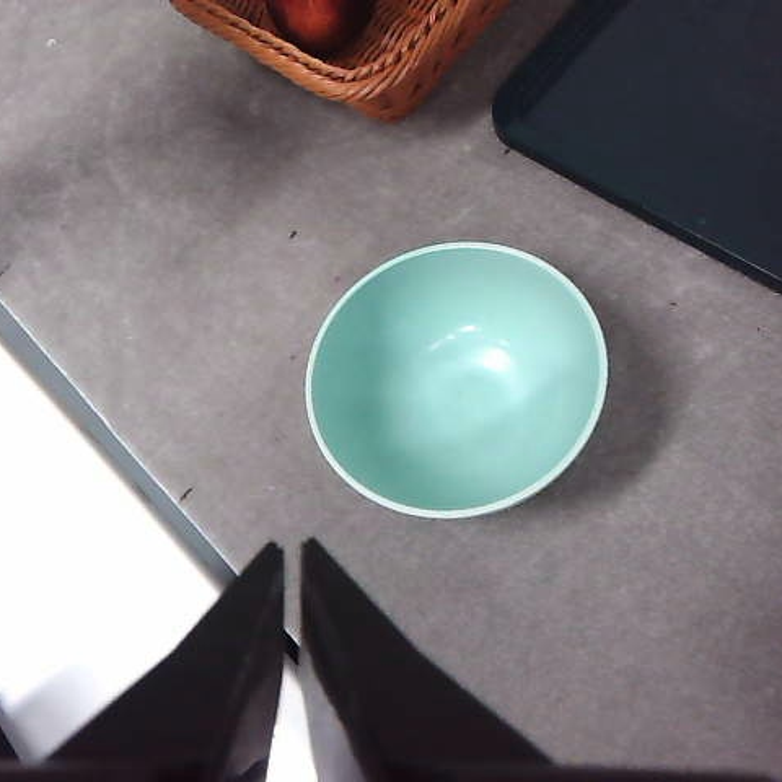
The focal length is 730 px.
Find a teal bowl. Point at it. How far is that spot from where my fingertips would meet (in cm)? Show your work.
Where the fingertips would meet: pixel (294, 565), depth ≈ 12.3 cm
Teal bowl: pixel (458, 382), depth ≈ 34.7 cm
Ahead = object depth - fingertip depth = 34.7 - 12.3 = 22.4 cm
Right of the fingertips ≈ 7.9 cm
Down from the fingertips ≈ -3.3 cm
Total distance = √(ahead² + right² + down²) = √(22.4² + 7.9² + (-3.3)²) = 24.0 cm
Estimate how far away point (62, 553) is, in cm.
39.5
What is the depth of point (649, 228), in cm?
34.2
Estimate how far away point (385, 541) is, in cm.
33.7
